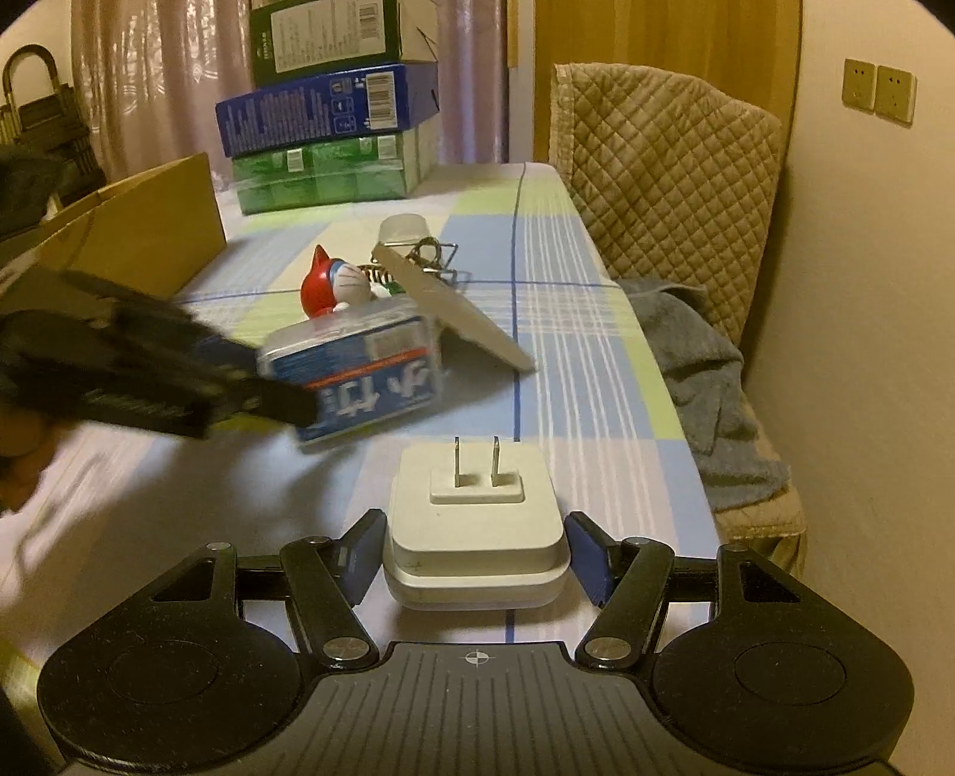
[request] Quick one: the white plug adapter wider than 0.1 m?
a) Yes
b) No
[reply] b
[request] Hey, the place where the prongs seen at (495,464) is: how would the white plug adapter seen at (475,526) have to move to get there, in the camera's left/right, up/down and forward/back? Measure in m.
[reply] Right: 0.006 m, up: 0.016 m, forward: 0.014 m
